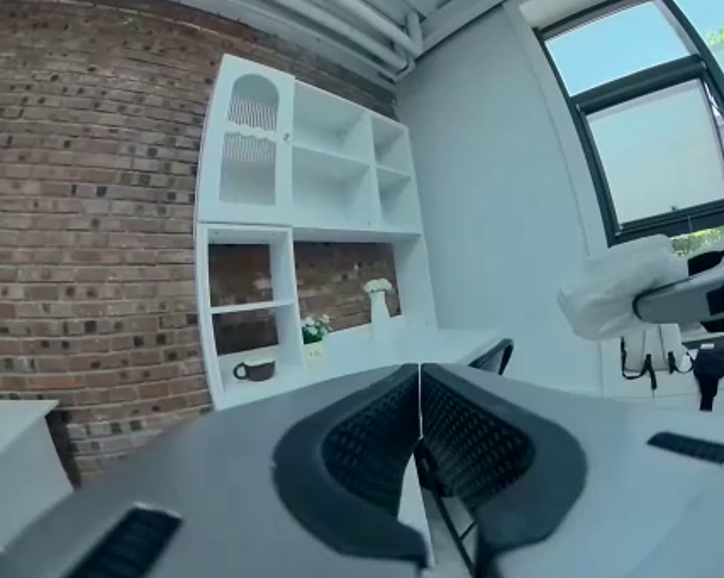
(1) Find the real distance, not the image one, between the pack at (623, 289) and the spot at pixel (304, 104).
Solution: around 51.0in
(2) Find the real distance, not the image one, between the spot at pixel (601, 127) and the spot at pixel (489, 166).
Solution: around 30.0in
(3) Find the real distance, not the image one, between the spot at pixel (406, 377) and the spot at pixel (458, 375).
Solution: around 0.8in
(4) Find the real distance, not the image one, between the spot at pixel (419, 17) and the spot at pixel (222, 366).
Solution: around 94.6in
